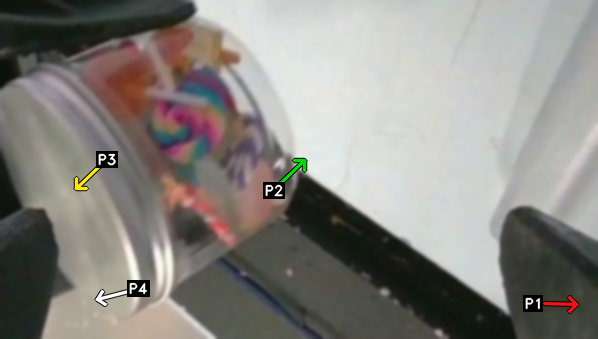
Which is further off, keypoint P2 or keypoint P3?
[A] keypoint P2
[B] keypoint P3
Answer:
A
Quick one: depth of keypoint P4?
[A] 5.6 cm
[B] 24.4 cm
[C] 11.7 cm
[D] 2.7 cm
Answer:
B
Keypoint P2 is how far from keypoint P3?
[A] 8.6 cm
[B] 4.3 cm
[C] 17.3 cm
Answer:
C
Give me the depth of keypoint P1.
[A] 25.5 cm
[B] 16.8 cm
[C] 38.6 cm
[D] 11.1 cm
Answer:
D
